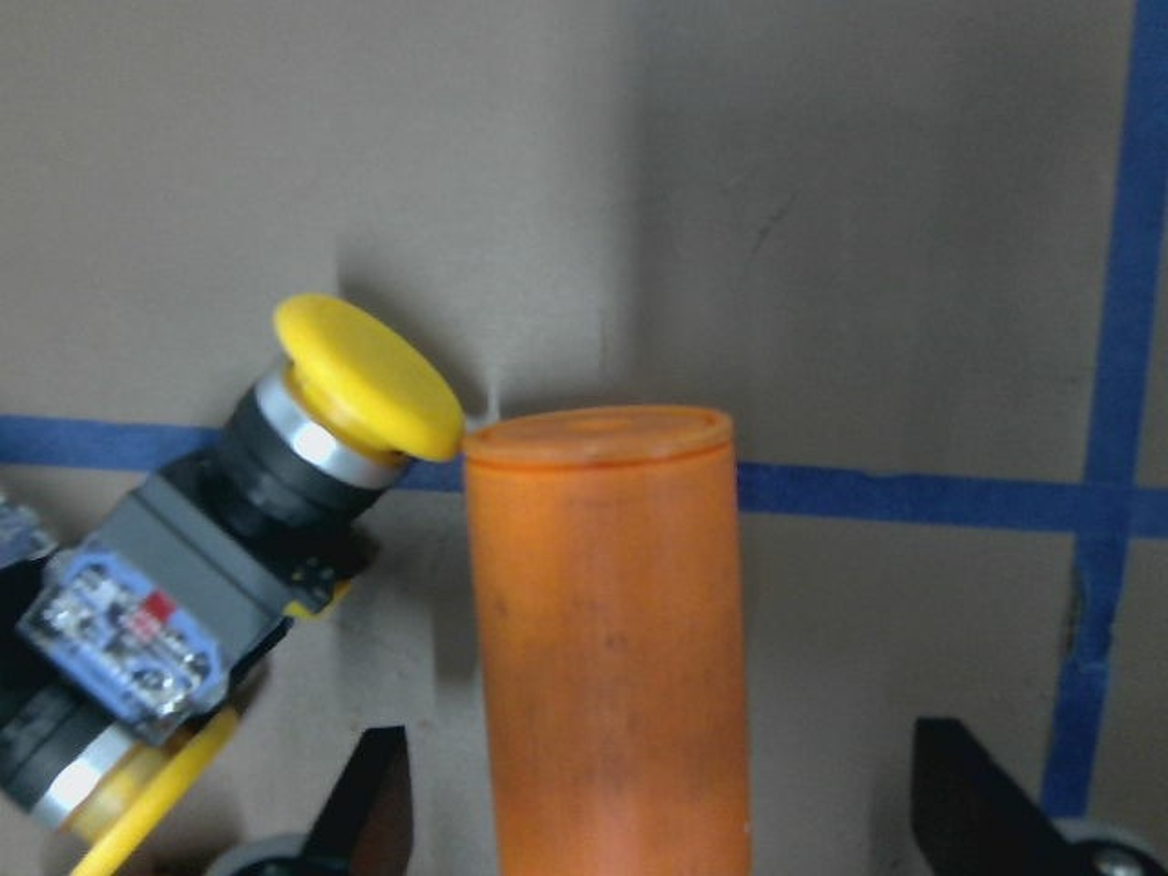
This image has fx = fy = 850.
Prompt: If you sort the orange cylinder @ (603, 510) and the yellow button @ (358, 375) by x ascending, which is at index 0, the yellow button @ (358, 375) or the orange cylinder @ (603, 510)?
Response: The yellow button

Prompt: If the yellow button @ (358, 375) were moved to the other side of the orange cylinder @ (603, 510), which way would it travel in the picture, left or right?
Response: Right

